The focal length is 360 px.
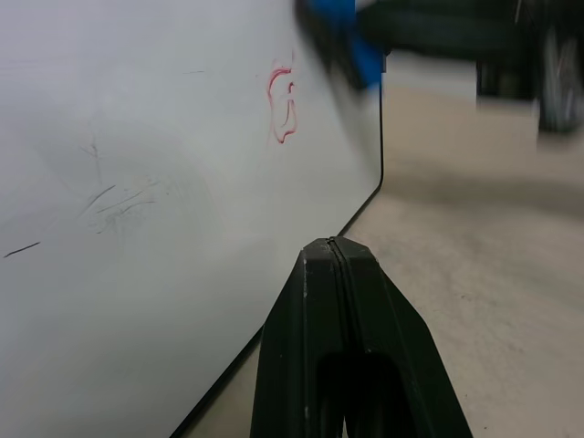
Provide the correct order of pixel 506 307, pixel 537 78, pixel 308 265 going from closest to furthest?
pixel 308 265 → pixel 537 78 → pixel 506 307

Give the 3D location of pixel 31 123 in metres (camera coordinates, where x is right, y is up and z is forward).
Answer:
(-0.059, 0.022, 0.081)

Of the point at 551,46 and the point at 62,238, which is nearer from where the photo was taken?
the point at 62,238

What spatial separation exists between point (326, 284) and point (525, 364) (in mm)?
157

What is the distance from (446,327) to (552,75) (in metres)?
0.12

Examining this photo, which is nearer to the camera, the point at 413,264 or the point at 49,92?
the point at 49,92

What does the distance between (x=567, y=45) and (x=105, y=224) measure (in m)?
0.17

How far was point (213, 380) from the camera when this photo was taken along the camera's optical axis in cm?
14.3

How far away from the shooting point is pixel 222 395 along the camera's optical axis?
148mm

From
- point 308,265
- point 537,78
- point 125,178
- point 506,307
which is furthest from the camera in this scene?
point 506,307

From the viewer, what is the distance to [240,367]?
0.16 metres

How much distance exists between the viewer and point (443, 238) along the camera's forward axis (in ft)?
0.76

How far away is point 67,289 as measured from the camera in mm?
89

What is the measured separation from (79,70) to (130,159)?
25 millimetres

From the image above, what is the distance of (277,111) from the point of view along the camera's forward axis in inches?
5.97

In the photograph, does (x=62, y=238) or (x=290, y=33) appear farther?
(x=290, y=33)

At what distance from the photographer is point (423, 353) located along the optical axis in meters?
0.06

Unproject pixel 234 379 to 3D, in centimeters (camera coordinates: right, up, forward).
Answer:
(-2.5, -6.8, 15.3)

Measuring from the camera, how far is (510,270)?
21.2 centimetres

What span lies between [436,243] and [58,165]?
20.7cm

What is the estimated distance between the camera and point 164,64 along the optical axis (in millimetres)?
104

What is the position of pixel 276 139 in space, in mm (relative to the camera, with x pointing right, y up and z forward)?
(-6, 35, 154)

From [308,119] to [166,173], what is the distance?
0.08 metres
